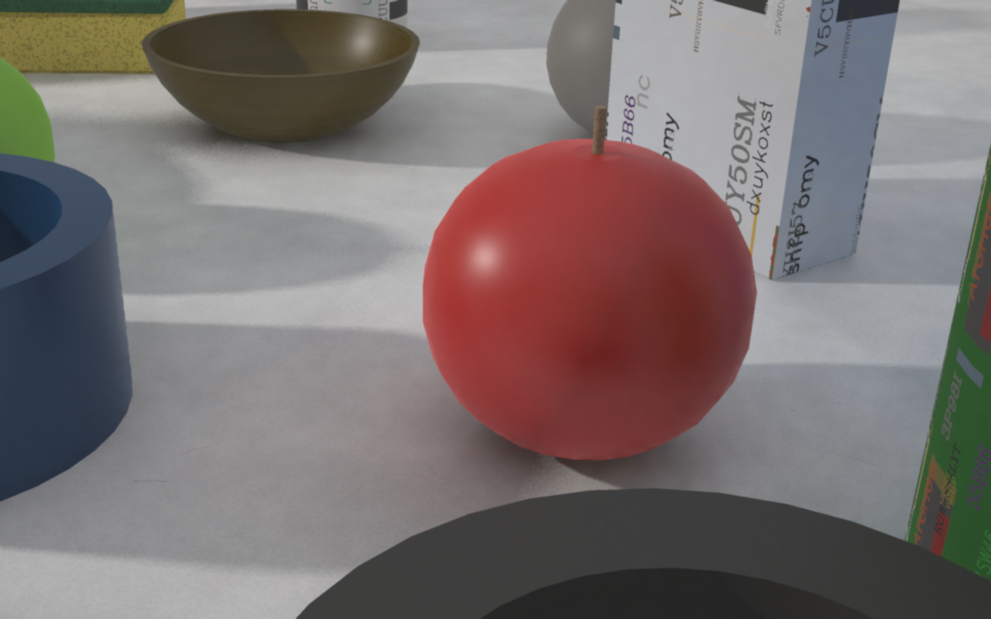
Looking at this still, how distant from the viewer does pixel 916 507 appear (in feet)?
0.760

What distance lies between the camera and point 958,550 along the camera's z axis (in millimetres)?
213

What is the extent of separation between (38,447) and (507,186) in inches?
4.55

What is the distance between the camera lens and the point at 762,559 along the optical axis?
0.177 metres

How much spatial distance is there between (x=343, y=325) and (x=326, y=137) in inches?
6.45

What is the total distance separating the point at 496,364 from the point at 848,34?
168 mm

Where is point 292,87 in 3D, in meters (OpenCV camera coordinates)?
(-0.073, -0.079, 0.444)

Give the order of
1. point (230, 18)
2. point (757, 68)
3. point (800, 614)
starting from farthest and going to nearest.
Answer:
point (230, 18)
point (757, 68)
point (800, 614)

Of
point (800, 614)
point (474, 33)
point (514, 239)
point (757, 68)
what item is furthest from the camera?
point (474, 33)

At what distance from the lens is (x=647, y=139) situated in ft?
1.347

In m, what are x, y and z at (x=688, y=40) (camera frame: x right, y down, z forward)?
(0.060, -0.083, 0.384)

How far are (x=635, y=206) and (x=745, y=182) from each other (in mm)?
135

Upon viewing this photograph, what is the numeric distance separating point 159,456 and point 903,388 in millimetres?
187

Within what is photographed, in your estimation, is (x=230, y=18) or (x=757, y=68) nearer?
(x=757, y=68)

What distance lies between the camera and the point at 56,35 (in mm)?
549

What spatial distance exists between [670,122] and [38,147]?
0.194m

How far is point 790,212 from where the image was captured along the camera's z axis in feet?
1.218

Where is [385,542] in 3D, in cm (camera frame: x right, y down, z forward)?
(-2.3, 4.8, 25.6)

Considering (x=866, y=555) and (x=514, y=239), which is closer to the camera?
(x=866, y=555)

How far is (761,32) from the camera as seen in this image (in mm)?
359

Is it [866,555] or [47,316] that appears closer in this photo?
[866,555]

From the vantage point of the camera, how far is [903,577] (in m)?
0.174

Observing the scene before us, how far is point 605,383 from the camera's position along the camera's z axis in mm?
251
